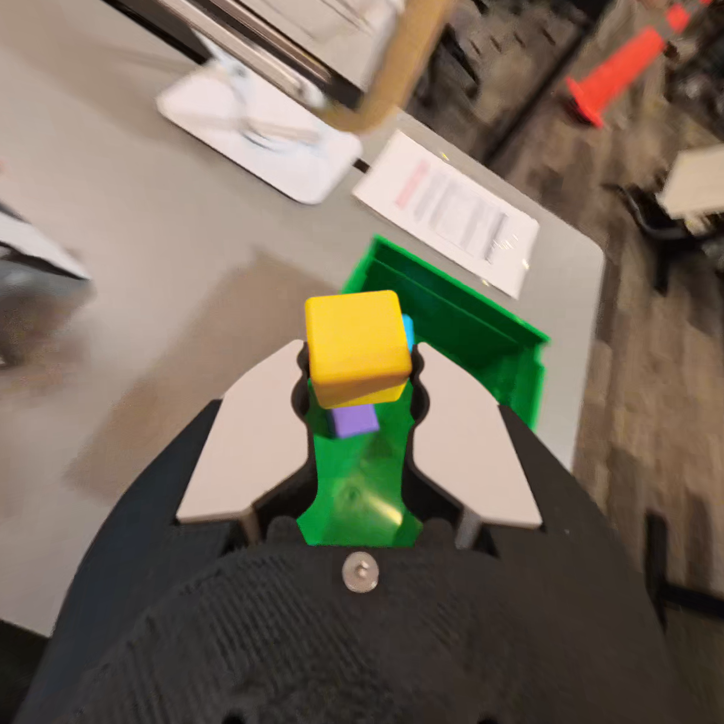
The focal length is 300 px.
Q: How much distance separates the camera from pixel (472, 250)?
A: Pixel (472, 250) sits about 46.5 centimetres away.
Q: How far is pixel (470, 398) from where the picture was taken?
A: It's 9.6 centimetres away.
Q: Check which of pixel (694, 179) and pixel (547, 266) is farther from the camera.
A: I think pixel (694, 179).
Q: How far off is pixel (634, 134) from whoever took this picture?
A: It's about 232.6 centimetres away.
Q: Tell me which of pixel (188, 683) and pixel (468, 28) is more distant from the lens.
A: Pixel (468, 28), I'd say.
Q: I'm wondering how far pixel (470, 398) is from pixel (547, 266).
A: Roughly 52.0 centimetres.
